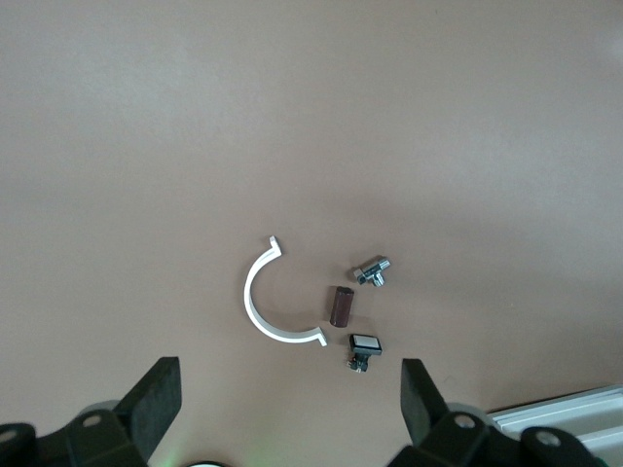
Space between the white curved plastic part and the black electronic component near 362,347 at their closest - 4 cm
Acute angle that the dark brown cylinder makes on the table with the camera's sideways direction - 80°
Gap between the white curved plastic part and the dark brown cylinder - 2 cm
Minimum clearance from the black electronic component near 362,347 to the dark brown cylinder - 3 cm
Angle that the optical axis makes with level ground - 76°
